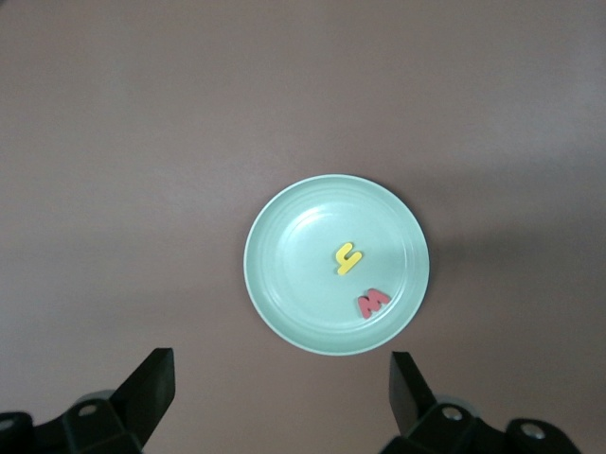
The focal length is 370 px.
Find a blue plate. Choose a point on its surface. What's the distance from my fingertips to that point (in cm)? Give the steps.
Where the fingertips would meet: pixel (282, 369), depth ≈ 16.4 cm
Blue plate: pixel (316, 306), depth ≈ 42.2 cm
Forward = object depth - fingertip depth = 42.2 - 16.4 = 25.8 cm
Right of the fingertips ≈ 2.3 cm
Down from the fingertips ≈ 2.5 cm
Distance = √(forward² + right² + down²) = √(25.8² + 2.3² + 2.5²) = 26.0 cm
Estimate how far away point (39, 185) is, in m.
0.454
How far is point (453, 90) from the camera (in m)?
0.382
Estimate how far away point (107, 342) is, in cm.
47.0
